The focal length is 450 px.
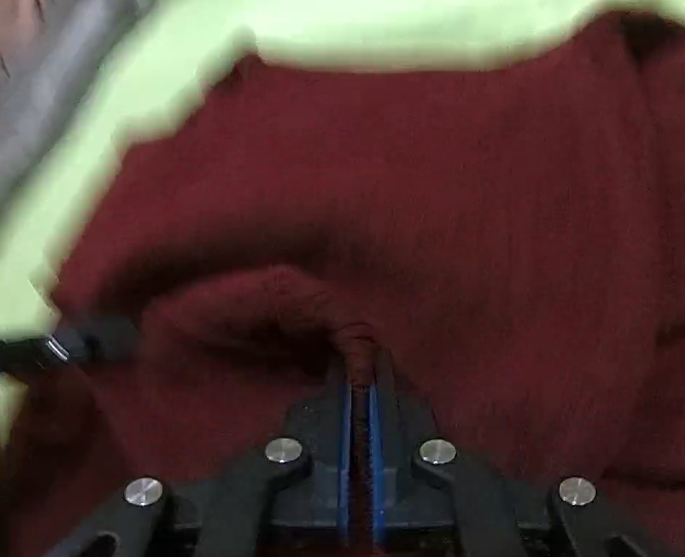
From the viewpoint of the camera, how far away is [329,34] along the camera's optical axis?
29.1cm

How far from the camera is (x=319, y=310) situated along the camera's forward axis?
122 millimetres

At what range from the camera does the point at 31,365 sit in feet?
0.433

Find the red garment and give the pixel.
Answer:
(508, 205)

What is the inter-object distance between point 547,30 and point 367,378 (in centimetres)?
22.7

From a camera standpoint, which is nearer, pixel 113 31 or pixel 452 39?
pixel 452 39

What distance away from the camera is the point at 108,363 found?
0.151 metres

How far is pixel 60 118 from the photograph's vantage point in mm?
441

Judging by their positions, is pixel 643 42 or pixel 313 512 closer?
pixel 313 512

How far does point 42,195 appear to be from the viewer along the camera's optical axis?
0.407 m

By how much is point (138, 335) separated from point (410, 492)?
12.2 cm

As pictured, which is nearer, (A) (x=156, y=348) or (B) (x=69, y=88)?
(A) (x=156, y=348)

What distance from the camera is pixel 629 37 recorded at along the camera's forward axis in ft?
0.507

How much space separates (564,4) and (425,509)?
0.274 m

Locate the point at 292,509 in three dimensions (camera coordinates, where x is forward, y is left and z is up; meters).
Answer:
(0.067, 0.008, -0.038)

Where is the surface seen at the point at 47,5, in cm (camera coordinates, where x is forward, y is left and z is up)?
(52.8, 50.0, 44.3)

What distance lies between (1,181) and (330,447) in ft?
1.778

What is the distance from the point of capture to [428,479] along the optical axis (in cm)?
7.0
